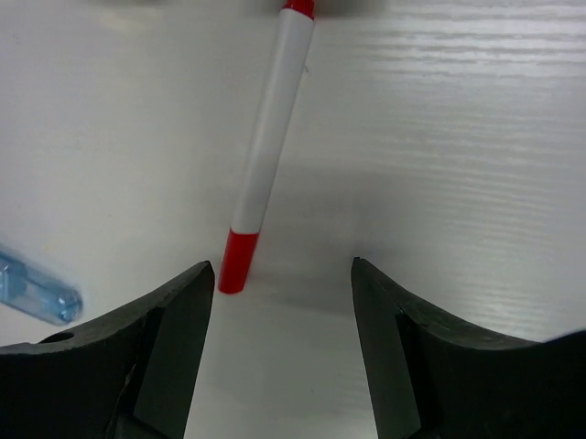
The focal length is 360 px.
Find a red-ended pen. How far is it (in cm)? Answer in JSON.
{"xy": [296, 16], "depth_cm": 13.5}
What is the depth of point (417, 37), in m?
0.13
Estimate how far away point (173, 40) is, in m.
0.15
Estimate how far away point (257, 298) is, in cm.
16.8
